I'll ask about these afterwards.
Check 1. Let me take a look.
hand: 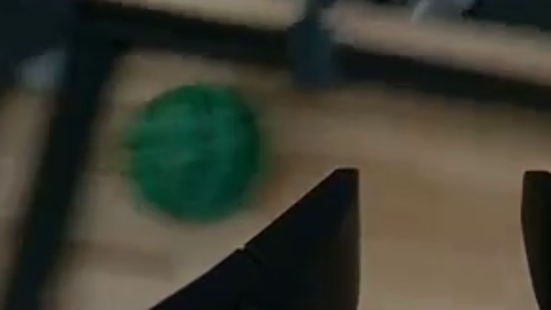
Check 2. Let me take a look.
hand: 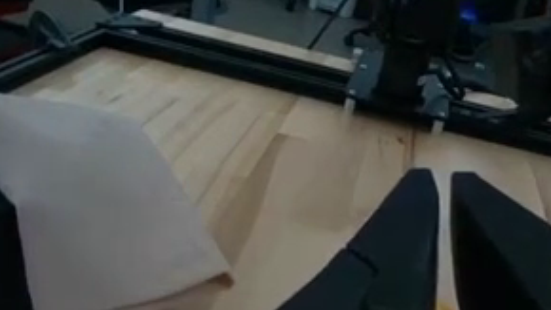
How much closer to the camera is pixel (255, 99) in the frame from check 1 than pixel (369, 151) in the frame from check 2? 37.3 centimetres.
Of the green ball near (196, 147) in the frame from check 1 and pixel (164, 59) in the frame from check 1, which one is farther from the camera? Pixel (164, 59) in the frame from check 1.
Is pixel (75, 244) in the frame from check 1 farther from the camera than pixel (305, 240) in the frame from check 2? No.
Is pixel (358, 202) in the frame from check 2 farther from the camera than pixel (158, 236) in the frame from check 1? Yes.
